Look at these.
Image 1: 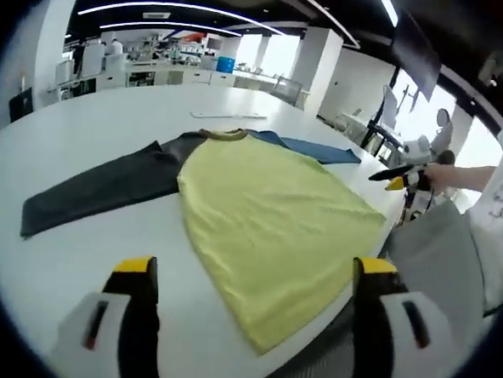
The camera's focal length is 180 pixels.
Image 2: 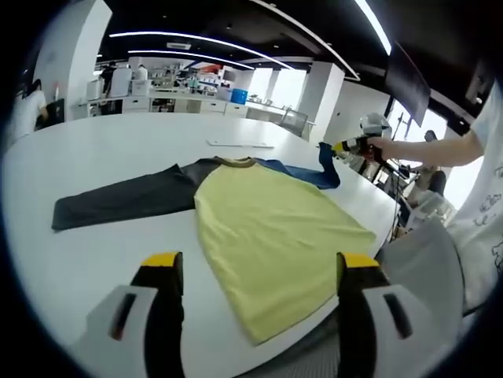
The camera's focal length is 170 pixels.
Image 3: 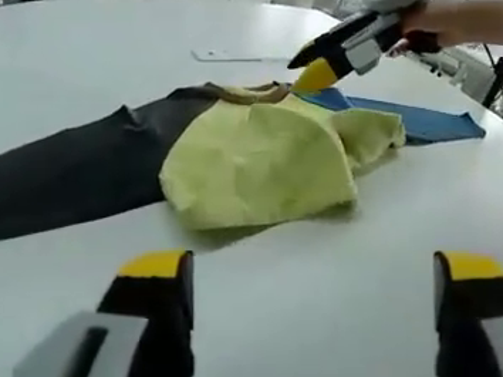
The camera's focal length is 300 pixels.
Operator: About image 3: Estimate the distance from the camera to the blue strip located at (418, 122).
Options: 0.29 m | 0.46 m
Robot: 0.46 m
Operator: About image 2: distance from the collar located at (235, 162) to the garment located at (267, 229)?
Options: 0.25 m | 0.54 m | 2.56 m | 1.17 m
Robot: 0.25 m
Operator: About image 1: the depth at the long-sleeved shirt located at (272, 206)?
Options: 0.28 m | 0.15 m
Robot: 0.28 m
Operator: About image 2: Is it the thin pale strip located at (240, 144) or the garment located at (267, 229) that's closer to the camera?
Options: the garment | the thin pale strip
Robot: the garment
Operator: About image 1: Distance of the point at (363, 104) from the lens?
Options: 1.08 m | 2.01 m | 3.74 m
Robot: 3.74 m
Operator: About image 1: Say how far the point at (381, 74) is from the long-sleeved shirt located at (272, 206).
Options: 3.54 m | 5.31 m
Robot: 5.31 m
